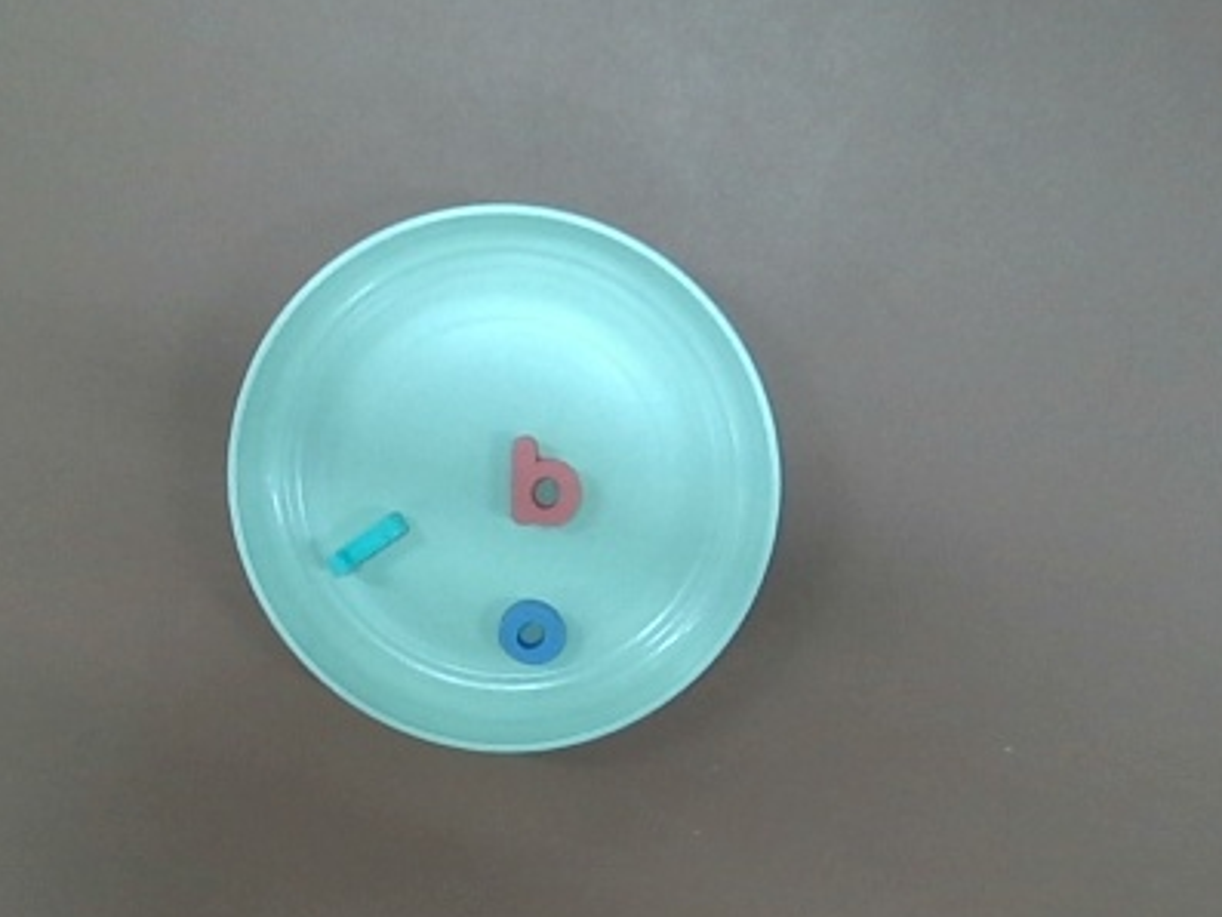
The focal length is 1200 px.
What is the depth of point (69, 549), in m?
0.477
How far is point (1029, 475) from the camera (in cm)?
42.9
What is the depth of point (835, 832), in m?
0.478
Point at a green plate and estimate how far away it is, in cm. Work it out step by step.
Pixel: (478, 330)
Edges: (229, 478), (777, 478)
Apparent size = 777 − 229 = 548 px
Actual size ≈ 19.6 cm
Depth = focal length × actual size ÷ apparent size = 1200 × 19.6 ÷ 548 = 42.9 cm
